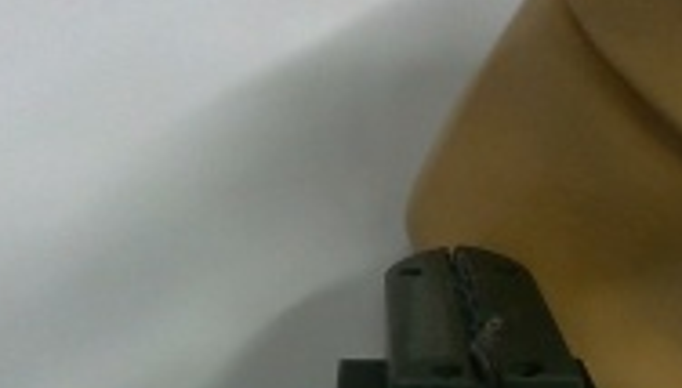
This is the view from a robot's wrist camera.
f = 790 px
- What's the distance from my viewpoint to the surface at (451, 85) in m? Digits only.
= 0.149
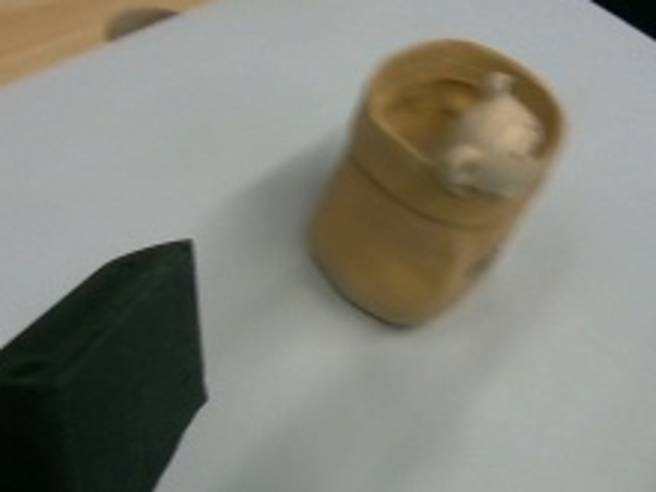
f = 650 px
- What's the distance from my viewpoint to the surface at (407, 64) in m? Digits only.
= 0.229
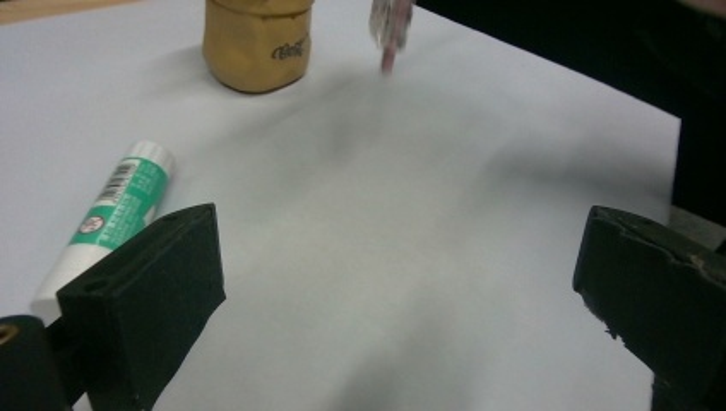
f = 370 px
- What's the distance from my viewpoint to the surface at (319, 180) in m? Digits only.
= 0.234
